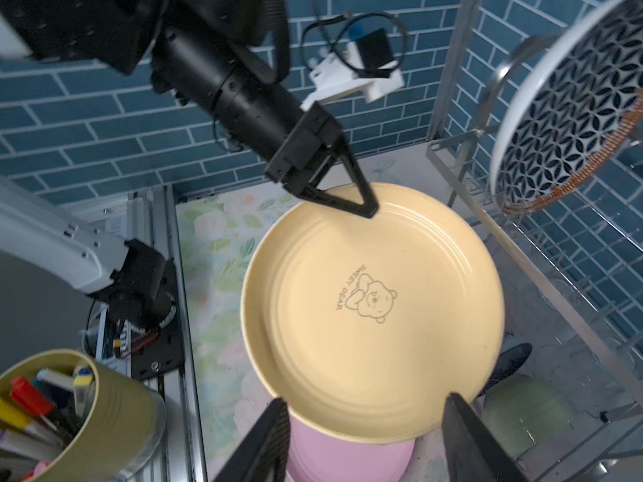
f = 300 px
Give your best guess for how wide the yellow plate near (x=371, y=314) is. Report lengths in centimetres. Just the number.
19.8
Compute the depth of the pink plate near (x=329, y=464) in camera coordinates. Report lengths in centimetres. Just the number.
40.8
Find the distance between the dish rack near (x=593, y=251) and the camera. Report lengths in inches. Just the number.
23.6
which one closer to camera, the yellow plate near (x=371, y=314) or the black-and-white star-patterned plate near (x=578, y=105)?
yellow plate
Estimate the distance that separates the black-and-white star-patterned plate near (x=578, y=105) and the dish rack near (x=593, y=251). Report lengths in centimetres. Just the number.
39.8
